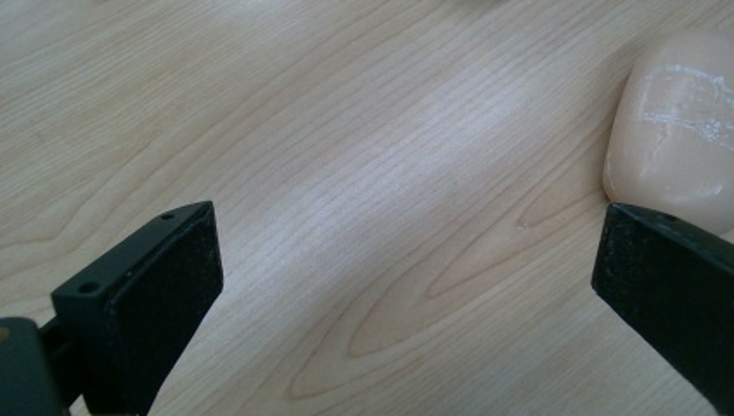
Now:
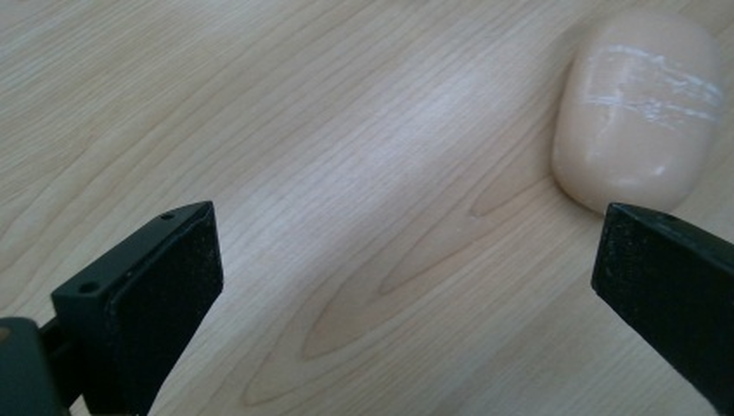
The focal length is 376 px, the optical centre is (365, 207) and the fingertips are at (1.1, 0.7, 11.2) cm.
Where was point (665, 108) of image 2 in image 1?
[725, 128]
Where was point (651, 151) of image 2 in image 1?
[710, 170]
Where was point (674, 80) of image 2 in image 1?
out of view
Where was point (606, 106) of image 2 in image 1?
[663, 124]
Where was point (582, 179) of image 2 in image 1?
[635, 195]
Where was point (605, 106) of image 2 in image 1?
[662, 124]
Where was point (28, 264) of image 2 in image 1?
[91, 248]
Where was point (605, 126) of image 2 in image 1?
[661, 143]
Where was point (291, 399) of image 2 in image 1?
[336, 395]
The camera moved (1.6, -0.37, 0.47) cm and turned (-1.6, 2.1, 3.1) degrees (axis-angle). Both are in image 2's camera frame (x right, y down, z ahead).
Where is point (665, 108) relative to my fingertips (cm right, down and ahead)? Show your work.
Match in image 1: (725, 128)
Lens distortion: small
Without the rotation = (725, 128) rotated by (1.6, -2.1, -3.1) degrees = (697, 101)
Shift in x = 697 - 665 = 32 px
Pixels from centre = 697 - 365 = 332 px
Depth = (focal length * move right - pixels from centre * move ahead) / shift = (376 * 1.6 - 332 * 0.47) / 32 = (601.6 - 156.04) / 32 = 445.56 / 32 = 13.9 cm
Right of the camera = (x - centre x) * depth / focal length = (665 - 365) * 13.9 / 376 = 11.1 cm
Down from the camera = (y - centre y) * depth / focal length = (108 - 207) * 13.9 / 376 = -3.7 cm
From the fingertips = (right, down, depth) - fingertips = (11.1, -3.7, 13.9) - (1.1, 0.7, 11.2) = (10.0, -4.4, 2.7) cm
Would the fingertips close on that exact spot? no
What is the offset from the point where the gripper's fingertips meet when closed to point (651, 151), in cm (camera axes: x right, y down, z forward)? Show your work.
Match in image 1: (710, 170)
Lens distortion: small
Without the rotation = (710, 170) rotated by (1.6, -2.1, -3.1) degrees = (684, 143)
Shift in x = 684 - 651 = 33 px
Pixels from centre = 684 - 365 = 319 px
Depth = (focal length * move right - pixels from centre * move ahead) / shift = (376 * 1.6 - 319 * 0.47) / 33 = (601.6 - 149.93) / 33 = 451.67 / 33 = 13.7 cm
Right of the camera ~ 10.6 cm
Down from the camera ~ -2.0 cm
From the fingertips = (right, down, depth) - fingertips = (10.6, -2.0, 13.7) - (1.1, 0.7, 11.2) = (9.5, -2.7, 2.5) cm
Would the fingertips close on that exact spot? no
